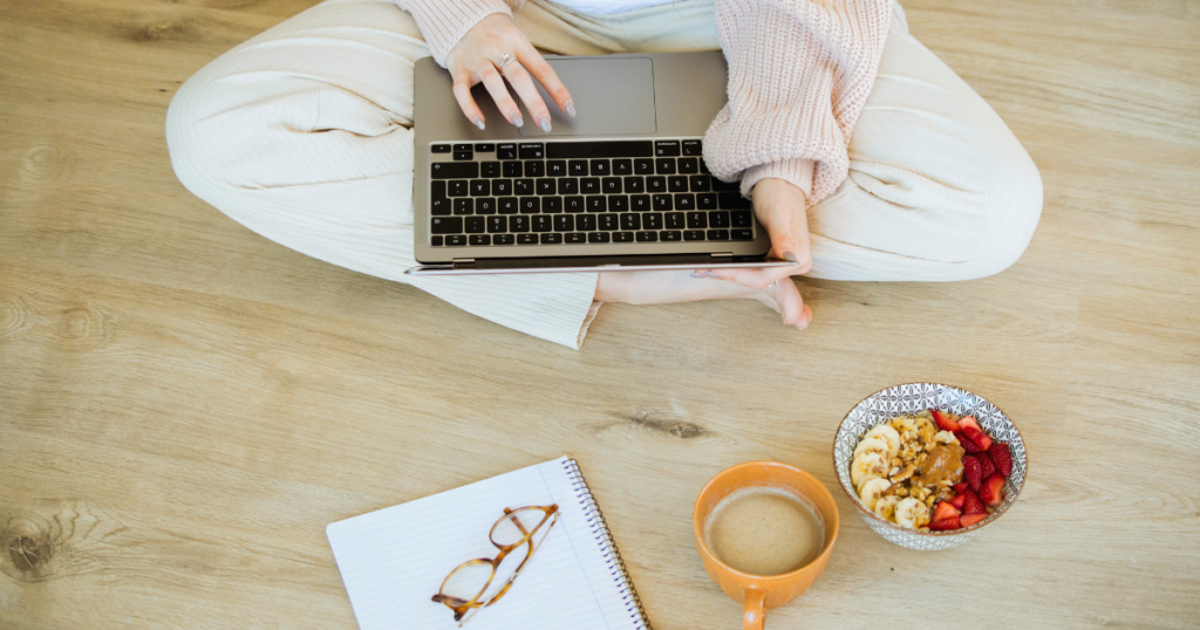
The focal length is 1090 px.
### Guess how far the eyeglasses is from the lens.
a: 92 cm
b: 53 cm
a: 92 cm

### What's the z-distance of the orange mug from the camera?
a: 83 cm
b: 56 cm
a: 83 cm

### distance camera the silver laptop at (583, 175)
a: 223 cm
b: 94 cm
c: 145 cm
b: 94 cm

